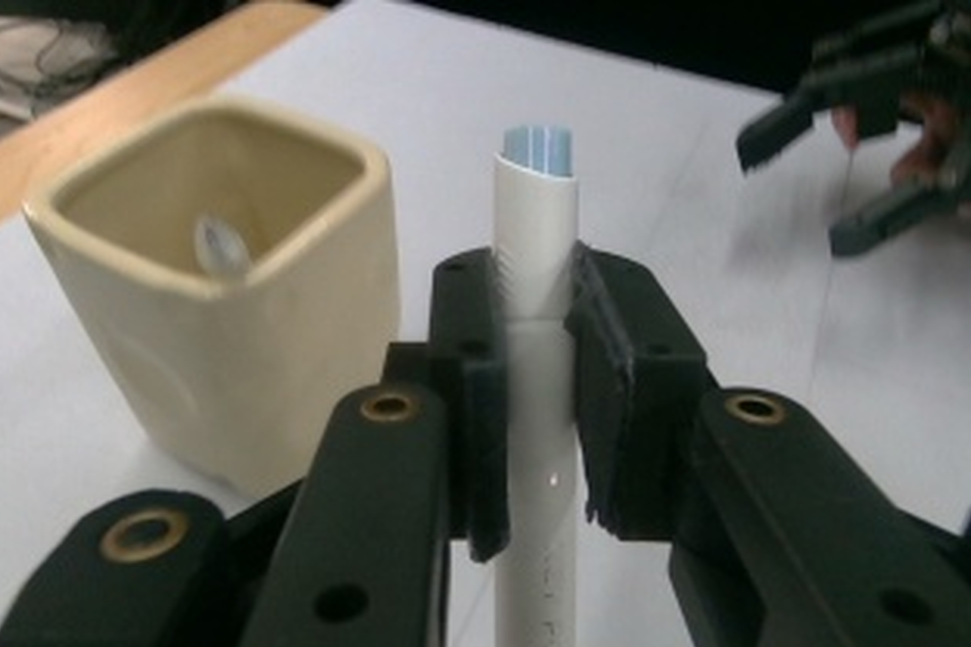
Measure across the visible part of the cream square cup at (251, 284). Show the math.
True size ~ 9.9 cm
Endpoints: (109, 365), (390, 206)
Apparent size = sqrt((390 - 109)**2 + (365 - 206)**2) = 323 px
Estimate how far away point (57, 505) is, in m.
0.239
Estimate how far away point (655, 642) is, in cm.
22.1
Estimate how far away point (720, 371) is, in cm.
30.0
